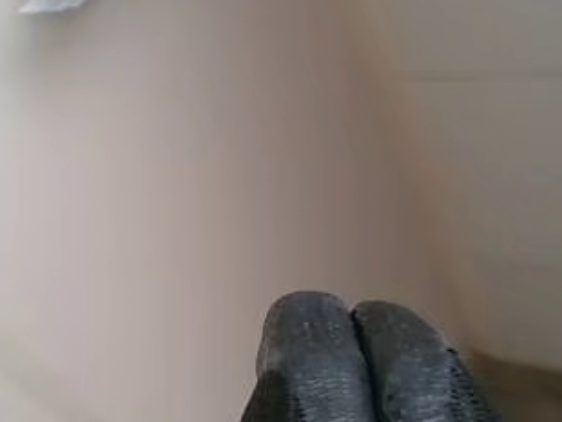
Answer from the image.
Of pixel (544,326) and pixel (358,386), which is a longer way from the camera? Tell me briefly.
The more distant is pixel (544,326).
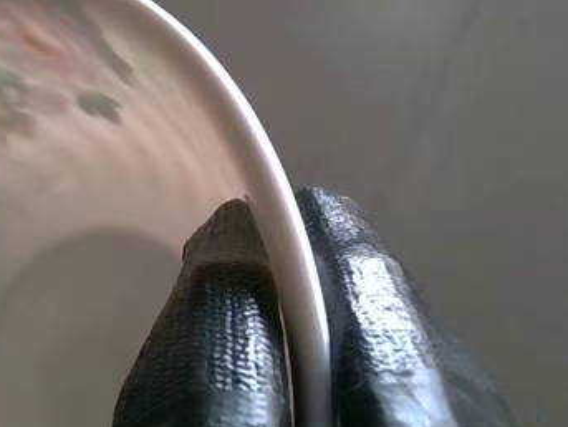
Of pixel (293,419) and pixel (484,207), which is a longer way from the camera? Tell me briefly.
The more distant is pixel (484,207).
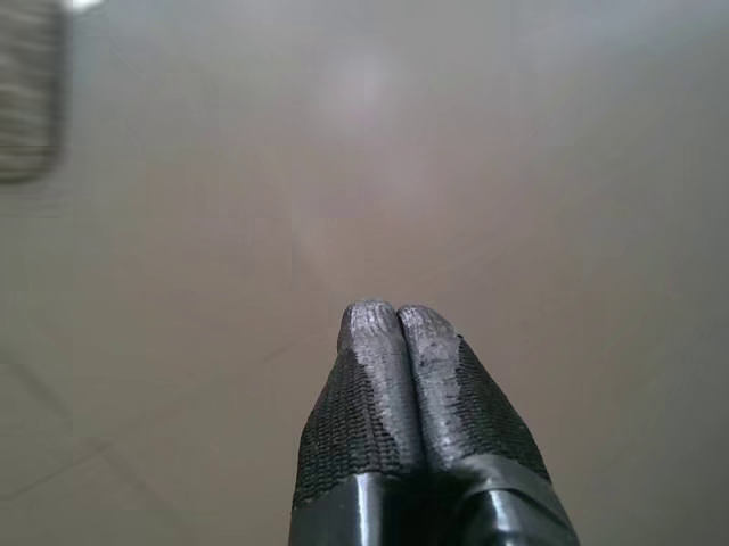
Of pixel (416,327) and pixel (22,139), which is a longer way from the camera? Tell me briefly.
The more distant is pixel (22,139).
